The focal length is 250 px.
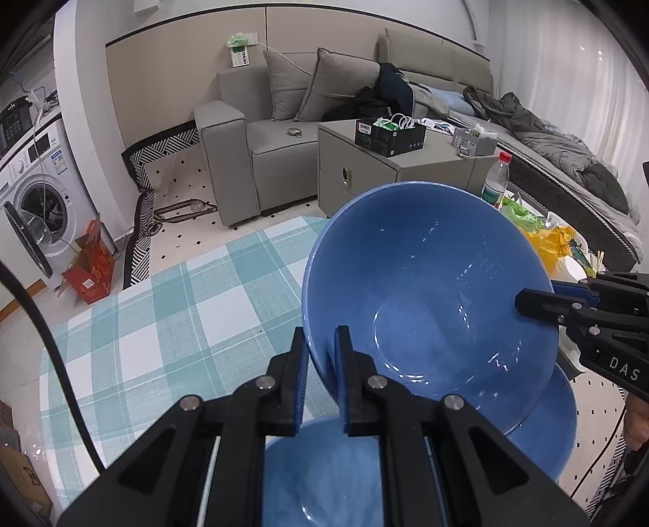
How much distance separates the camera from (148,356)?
0.883ft

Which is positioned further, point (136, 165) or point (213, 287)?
point (136, 165)

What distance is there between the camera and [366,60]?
101.2 centimetres

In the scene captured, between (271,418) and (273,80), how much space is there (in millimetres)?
1561

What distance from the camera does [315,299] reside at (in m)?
0.129

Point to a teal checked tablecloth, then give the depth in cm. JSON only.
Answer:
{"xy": [170, 308], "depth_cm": 32.3}

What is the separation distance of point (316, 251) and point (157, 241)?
1.300m

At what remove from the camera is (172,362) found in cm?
26.8

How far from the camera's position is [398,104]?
107.8cm

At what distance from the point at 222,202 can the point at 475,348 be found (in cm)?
108.7

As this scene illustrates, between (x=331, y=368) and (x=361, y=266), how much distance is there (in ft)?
0.257

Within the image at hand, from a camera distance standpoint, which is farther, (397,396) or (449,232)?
(449,232)

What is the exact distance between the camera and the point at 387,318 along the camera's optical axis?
0.179m

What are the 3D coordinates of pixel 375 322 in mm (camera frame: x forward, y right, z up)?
(175, 39, -38)

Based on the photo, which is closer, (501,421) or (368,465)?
(501,421)

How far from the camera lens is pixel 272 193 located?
43.63 inches

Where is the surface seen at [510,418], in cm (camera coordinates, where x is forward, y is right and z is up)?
(9.1, 10.5, -8.4)

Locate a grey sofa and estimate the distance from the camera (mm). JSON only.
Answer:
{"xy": [259, 134], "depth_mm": 1093}

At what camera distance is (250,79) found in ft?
3.723
